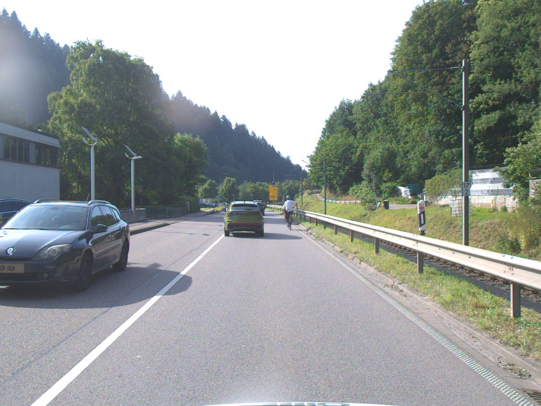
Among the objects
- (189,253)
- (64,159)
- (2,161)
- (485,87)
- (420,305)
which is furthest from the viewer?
(485,87)

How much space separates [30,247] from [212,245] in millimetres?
9700

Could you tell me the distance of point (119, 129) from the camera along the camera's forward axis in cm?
4973

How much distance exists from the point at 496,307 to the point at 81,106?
45626 mm

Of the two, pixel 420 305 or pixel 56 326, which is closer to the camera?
pixel 56 326

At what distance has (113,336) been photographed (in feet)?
20.2

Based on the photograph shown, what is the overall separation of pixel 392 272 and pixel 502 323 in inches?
192

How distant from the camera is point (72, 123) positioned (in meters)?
49.3

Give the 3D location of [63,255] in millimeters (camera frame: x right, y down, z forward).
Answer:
(-3529, 853, 9362)

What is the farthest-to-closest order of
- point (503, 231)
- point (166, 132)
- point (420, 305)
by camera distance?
point (166, 132)
point (503, 231)
point (420, 305)

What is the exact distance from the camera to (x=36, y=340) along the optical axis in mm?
5956

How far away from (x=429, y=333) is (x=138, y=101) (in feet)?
159

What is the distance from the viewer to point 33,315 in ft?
23.5

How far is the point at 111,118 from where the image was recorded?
48.4 m

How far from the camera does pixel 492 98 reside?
234ft

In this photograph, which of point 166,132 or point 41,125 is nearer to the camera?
point 41,125

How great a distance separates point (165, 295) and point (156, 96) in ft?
155

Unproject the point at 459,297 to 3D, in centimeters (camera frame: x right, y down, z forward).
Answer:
(275, 131, 792)

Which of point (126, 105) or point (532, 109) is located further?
point (532, 109)

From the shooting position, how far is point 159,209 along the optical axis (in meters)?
50.1

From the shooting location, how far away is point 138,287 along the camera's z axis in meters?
9.69

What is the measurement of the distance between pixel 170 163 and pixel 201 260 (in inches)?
1455

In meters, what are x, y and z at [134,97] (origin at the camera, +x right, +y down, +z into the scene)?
(-13.35, -9.87, 53.70)
